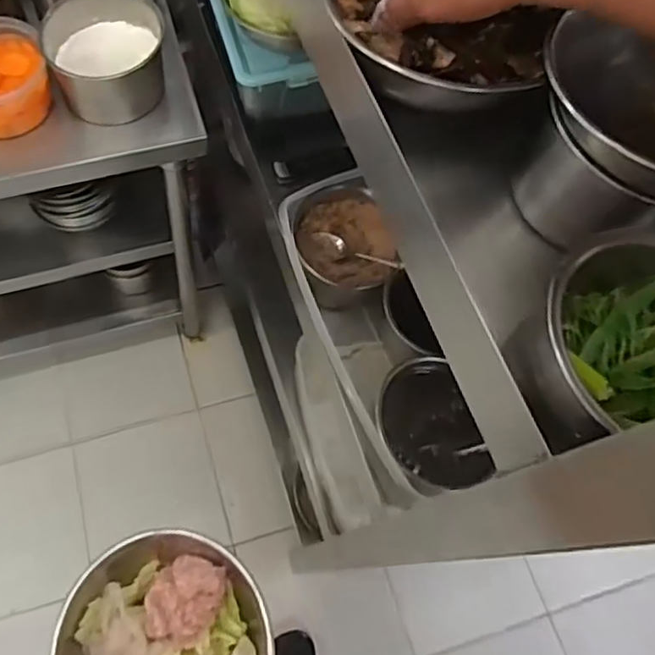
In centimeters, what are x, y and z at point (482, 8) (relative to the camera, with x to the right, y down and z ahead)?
(8.6, -17.9, 34.9)

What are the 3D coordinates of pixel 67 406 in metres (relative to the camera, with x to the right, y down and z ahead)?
(-0.610, 0.183, 1.461)

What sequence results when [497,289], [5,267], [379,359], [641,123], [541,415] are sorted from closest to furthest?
[541,415]
[641,123]
[497,289]
[379,359]
[5,267]

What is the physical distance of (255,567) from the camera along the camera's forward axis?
144.8 cm

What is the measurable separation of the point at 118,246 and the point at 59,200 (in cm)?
18.6

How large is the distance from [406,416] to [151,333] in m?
1.021

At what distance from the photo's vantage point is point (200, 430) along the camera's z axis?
152.7 cm

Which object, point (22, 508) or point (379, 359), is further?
point (22, 508)

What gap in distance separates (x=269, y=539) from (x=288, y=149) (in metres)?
0.964

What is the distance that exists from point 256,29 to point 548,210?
1.187 ft

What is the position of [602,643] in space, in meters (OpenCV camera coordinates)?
(0.541, 0.626, 1.504)

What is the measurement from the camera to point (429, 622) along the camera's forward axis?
146.0cm

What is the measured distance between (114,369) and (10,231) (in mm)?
416

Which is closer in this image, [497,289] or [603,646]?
[497,289]

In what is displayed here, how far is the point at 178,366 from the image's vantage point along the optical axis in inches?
60.93

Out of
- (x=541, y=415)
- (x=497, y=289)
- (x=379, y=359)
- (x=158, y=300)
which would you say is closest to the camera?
(x=541, y=415)

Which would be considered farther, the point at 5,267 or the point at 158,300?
the point at 158,300

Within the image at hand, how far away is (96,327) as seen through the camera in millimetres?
1459

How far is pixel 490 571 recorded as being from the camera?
1524 mm

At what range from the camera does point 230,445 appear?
1516mm

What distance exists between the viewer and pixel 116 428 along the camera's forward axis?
4.929 ft

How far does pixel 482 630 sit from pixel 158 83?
1269mm

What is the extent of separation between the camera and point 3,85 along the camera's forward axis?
0.739 metres
